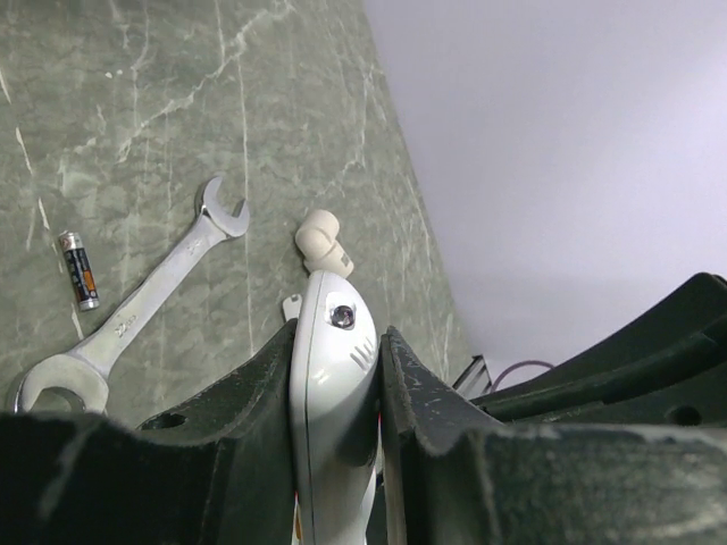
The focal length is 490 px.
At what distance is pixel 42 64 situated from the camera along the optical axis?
282mm

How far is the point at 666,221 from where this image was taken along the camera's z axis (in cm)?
66.7

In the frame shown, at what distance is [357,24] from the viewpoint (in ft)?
2.442

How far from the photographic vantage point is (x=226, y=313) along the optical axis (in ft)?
1.163

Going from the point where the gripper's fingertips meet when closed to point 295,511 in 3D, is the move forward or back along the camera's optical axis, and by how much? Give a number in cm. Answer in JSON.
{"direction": "back", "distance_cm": 3.5}

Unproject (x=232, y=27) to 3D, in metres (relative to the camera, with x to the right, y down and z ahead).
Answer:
(-0.122, -0.228, 0.455)

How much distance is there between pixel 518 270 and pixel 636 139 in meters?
0.245

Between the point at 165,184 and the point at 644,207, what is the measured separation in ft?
2.059

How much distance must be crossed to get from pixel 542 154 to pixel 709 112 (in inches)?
8.26

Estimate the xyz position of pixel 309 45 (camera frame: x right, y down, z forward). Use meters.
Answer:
(-0.064, -0.270, 0.584)

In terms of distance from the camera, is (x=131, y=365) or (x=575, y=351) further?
(x=575, y=351)

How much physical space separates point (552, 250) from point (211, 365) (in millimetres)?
572

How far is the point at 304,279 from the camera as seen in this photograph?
44.9 centimetres

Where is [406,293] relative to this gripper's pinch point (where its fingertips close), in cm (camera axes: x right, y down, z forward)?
(6.0, 0.9, 48.5)

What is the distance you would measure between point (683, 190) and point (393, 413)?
2.366 feet

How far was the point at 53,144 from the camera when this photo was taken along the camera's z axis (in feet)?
0.902

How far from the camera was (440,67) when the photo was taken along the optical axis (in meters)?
0.777

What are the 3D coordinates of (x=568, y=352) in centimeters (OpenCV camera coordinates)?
(31.7, 12.4, 75.2)

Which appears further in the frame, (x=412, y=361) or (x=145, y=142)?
(x=145, y=142)

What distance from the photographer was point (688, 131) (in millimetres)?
640

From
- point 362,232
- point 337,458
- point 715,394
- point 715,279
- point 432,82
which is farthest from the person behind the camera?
point 432,82

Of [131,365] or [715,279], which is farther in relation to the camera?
[131,365]

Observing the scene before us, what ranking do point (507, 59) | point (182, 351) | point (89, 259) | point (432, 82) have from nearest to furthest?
point (89, 259) < point (182, 351) < point (507, 59) < point (432, 82)

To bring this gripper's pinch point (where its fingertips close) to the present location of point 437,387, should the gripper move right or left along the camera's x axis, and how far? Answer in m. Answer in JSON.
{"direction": "right", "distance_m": 0.020}

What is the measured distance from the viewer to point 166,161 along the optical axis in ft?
1.128

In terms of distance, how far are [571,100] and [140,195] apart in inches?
24.24

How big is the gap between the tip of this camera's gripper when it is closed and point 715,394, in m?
0.119
